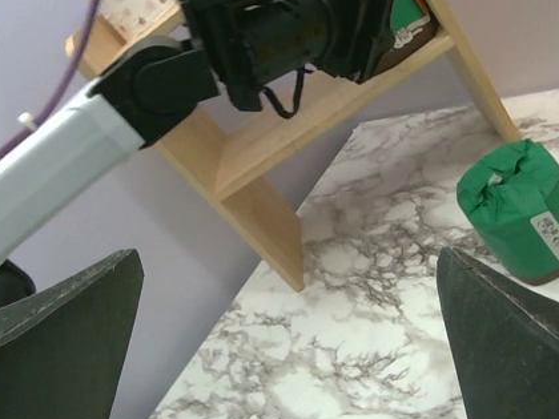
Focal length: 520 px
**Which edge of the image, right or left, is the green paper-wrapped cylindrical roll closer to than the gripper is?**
right

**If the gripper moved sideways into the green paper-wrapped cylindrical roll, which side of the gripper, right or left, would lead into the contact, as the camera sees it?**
right

